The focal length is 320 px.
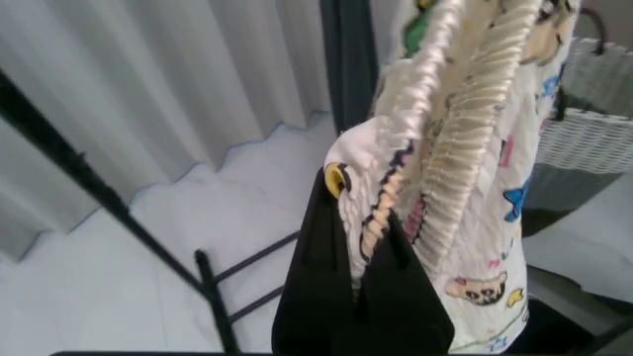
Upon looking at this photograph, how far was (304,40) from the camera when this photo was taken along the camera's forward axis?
1.22 m

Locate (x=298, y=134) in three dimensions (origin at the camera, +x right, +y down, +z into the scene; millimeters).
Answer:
(-69, -195, 1399)

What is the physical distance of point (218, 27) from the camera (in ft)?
3.39

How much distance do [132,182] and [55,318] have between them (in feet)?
1.69

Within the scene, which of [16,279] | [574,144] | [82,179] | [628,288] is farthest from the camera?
[16,279]

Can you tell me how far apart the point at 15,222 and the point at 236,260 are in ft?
2.78

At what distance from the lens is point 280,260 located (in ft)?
3.28

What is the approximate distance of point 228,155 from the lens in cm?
138.0

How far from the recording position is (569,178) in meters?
0.68

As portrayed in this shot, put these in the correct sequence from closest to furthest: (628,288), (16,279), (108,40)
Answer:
(628,288)
(108,40)
(16,279)

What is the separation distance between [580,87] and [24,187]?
1.67 metres

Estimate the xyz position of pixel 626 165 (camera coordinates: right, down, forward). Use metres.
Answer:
(0.620, -0.029, 0.629)

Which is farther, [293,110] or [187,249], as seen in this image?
[293,110]

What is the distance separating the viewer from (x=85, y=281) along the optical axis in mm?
1067

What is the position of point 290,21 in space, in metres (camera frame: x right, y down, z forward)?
(-0.085, -0.570, 1.149)

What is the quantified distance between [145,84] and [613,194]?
59.49 inches

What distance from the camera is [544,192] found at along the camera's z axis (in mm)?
731

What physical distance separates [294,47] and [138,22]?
0.52 meters

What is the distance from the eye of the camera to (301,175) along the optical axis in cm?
123.7

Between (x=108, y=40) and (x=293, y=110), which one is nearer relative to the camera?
(x=108, y=40)

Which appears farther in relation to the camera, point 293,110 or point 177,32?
point 293,110

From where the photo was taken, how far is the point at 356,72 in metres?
0.63

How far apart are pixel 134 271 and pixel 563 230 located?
1326 mm
